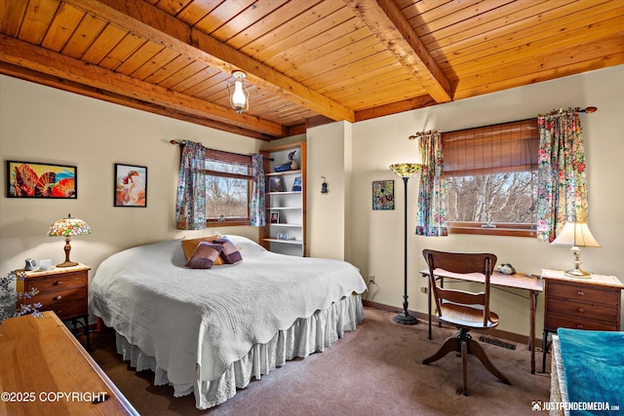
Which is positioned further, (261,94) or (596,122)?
(261,94)

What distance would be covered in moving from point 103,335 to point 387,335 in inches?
117

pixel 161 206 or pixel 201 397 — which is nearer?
pixel 201 397

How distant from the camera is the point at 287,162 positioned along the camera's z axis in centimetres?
500

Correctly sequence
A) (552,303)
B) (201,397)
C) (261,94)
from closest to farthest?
(201,397) < (552,303) < (261,94)

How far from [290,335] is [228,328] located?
2.51ft

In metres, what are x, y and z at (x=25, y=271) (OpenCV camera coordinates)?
(-2.52, 0.56, 2.60)

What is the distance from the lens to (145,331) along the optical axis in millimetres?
2148

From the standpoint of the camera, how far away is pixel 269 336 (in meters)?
2.27

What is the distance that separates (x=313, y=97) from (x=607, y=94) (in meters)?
2.77

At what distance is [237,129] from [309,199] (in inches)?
64.5

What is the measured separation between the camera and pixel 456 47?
8.49ft

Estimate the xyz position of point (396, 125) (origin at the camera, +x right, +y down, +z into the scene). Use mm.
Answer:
(1106, -1087, 3859)

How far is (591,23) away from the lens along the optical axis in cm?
229

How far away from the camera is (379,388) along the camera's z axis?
221cm

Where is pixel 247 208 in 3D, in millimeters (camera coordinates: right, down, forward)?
(-1086, 0, 4930)

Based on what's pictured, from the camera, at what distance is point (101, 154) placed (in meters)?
3.30

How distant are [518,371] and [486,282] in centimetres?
92

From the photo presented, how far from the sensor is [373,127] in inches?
160

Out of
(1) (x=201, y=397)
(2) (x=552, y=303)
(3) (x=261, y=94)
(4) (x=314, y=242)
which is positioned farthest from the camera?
(4) (x=314, y=242)

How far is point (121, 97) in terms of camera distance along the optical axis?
11.2 feet

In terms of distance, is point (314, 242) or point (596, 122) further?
point (314, 242)

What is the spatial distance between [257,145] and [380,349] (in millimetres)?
3679
